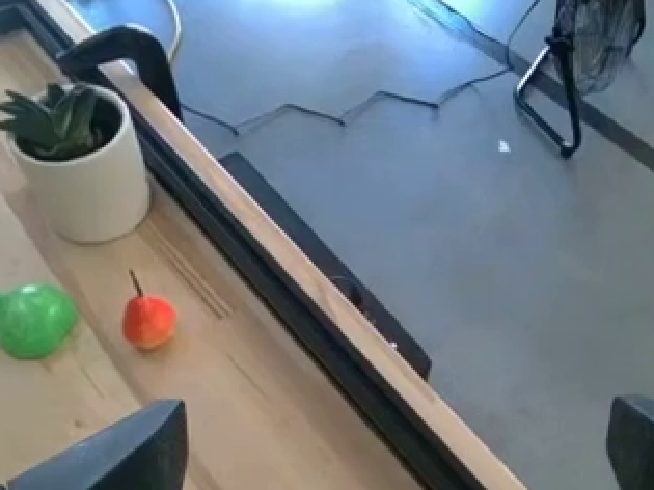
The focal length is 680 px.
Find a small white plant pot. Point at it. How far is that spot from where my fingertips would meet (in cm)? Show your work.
Where the fingertips would meet: pixel (412, 420), depth ≈ 10.9 cm
Small white plant pot: pixel (92, 189), depth ≈ 42.1 cm
Forward = object depth - fingertip depth = 42.1 - 10.9 = 31.2 cm
Right of the fingertips ≈ -17.0 cm
Down from the fingertips ≈ -9.1 cm
Straight-line distance = sqrt(forward^2 + right^2 + down^2) = sqrt(31.2^2 + (-17.0)^2 + (-9.1)^2) = 36.7 cm
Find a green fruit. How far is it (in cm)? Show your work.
Location: (28, 316)
Opposite edges: (29, 285), (29, 358)
Size in the image = 358 - 285 = 73 px
Actual size ≈ 4.4 cm
Distance = focal length * actual size / size in the image = 680 * 4.4 / 73 = 41.0 cm
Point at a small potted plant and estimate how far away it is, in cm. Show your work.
Location: (69, 127)
Opposite edges: (47, 89), (125, 234)
Size in the image = sqrt((125 - 47)^2 + (234 - 89)^2) = 165 px
Actual size ≈ 10.1 cm
Distance = focal length * actual size / size in the image = 680 * 10.1 / 165 = 41.6 cm
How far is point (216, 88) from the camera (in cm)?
189.5
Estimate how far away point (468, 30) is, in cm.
207.5
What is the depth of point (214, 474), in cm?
36.6
